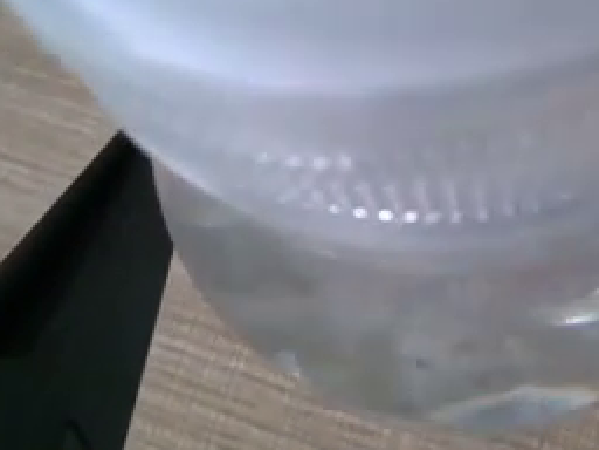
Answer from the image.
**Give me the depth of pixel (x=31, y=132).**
That's 10.3 inches.

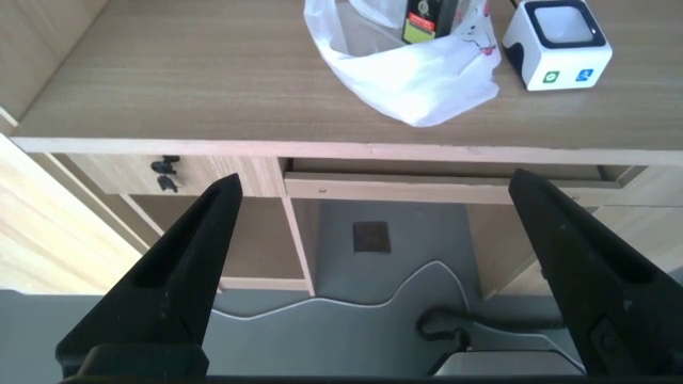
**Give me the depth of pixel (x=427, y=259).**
That's 43.1 inches.

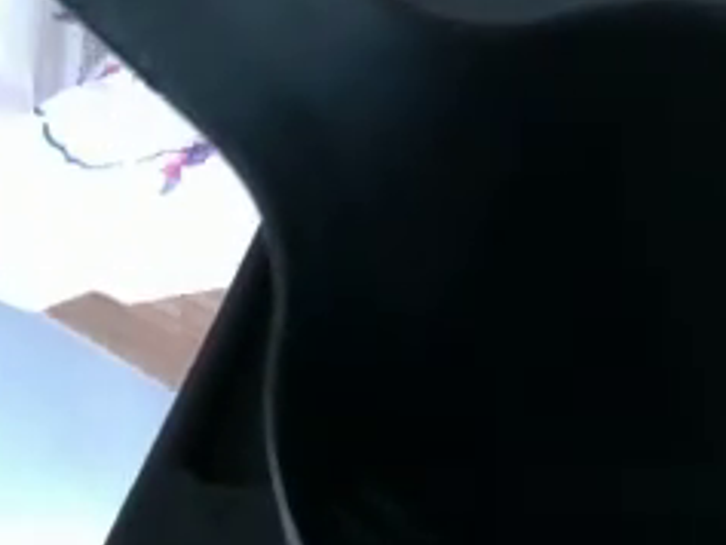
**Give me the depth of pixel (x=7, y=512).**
That's 61.3 inches.

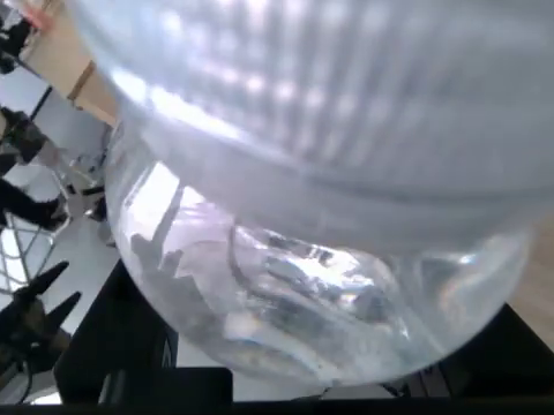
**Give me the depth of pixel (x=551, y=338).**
That's 15.4 inches.

